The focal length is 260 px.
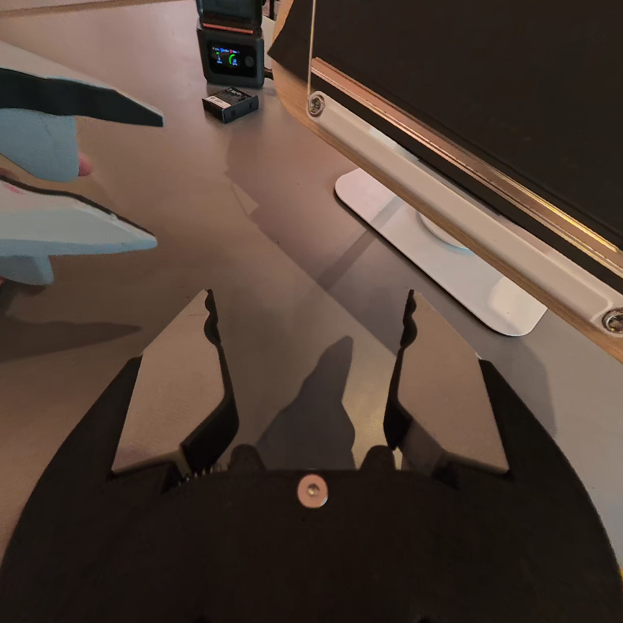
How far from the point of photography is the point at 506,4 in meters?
0.119

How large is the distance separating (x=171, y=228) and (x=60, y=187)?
0.329 ft

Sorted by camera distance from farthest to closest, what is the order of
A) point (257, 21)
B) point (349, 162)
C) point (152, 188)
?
point (257, 21), point (349, 162), point (152, 188)

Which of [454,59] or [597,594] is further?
[454,59]

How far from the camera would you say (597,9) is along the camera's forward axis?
0.351 feet

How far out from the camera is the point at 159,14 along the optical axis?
0.415 meters

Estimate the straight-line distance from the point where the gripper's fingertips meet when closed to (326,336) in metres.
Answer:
0.050

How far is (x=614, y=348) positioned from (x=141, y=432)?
0.664 ft

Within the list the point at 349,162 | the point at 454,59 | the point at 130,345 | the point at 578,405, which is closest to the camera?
the point at 454,59

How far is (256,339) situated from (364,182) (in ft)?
0.687

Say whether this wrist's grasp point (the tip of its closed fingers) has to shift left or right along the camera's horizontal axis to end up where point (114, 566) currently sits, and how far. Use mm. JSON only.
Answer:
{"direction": "left", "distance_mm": 30}

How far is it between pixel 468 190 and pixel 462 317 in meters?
0.110

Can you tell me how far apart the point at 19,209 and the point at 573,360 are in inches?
13.38

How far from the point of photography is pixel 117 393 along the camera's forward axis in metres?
0.073

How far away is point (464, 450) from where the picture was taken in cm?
6.0

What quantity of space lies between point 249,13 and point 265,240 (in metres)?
0.326

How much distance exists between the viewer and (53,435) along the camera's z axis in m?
0.137

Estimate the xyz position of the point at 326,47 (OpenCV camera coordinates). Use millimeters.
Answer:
(10, -165, 164)

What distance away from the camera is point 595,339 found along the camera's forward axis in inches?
5.23

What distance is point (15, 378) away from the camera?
147 millimetres

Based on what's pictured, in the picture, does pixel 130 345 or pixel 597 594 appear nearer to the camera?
pixel 597 594

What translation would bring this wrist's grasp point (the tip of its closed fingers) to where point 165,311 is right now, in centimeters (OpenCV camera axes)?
(-10.0, 1.4, 2.7)

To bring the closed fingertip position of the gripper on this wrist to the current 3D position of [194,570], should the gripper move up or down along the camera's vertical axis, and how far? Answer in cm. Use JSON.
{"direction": "down", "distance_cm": 5.4}

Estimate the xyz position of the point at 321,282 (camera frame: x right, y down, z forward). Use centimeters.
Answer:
(0.8, -2.4, 21.2)

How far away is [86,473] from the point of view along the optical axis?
2.20 inches

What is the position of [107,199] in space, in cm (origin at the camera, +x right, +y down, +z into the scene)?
(-17.1, -9.4, 21.9)

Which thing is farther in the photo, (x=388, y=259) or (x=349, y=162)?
(x=349, y=162)
